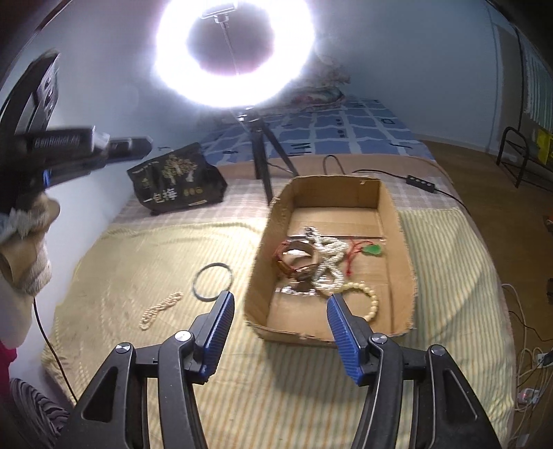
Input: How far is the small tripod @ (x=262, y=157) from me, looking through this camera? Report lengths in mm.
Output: 391 mm.
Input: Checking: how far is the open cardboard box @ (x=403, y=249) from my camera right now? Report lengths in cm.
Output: 22.4 cm.
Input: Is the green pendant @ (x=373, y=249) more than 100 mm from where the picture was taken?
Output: Yep.
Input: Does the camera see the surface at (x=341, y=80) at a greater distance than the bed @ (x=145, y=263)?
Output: Yep.
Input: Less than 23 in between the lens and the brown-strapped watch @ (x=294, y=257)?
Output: Yep.
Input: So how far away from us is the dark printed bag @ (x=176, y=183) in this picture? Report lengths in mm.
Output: 445 mm.
